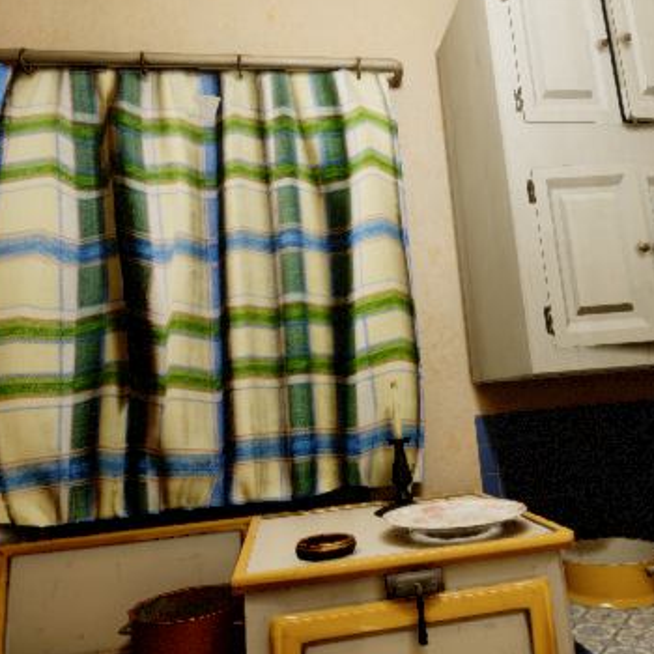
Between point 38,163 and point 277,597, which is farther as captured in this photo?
point 38,163

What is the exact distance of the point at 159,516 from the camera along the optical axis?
1741mm

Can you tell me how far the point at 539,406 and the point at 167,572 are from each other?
44.0 inches

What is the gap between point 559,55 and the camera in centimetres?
142

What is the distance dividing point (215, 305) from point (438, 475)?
80 centimetres

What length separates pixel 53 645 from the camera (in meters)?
1.60

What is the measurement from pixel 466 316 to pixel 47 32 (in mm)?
1545

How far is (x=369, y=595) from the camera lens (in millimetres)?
1095

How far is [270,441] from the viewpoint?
168 centimetres

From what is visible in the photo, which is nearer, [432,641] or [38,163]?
[432,641]

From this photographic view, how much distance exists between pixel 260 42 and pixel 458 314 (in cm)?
109

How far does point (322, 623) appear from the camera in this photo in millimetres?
1068

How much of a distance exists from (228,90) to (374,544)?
1.34 metres

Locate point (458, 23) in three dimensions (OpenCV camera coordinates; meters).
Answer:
(0.40, -0.91, 1.67)

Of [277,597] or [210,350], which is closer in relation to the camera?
[277,597]

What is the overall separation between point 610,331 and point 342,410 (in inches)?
29.5

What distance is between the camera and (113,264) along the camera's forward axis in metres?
1.76

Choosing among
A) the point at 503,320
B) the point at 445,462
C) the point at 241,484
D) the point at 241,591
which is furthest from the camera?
the point at 445,462

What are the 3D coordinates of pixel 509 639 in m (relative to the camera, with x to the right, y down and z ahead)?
(0.33, 0.55, 1.09)

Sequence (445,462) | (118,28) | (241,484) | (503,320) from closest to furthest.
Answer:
1. (503,320)
2. (241,484)
3. (445,462)
4. (118,28)

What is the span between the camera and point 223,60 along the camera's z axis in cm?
175

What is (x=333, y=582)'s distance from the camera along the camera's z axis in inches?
43.1

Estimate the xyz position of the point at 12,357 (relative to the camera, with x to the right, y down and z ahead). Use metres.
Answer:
(-0.79, 0.07, 1.65)
